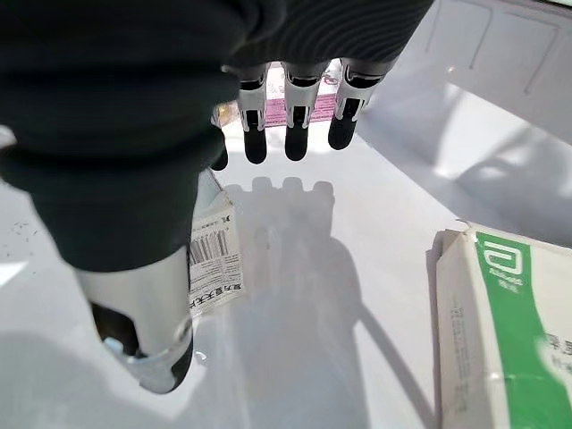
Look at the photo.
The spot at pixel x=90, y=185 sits 2 inches from the camera.
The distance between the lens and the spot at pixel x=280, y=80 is 11 inches.
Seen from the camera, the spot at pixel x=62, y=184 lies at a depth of 2 inches.
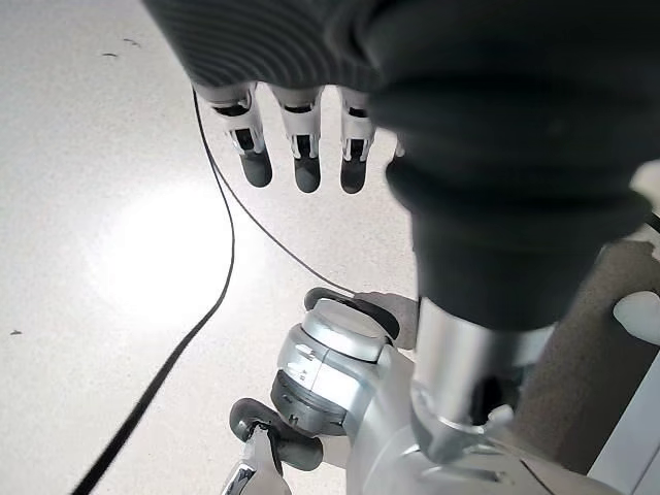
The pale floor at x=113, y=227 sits 26 inches from the camera.
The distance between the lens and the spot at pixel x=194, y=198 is 26 inches.
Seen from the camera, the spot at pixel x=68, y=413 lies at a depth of 25 inches.
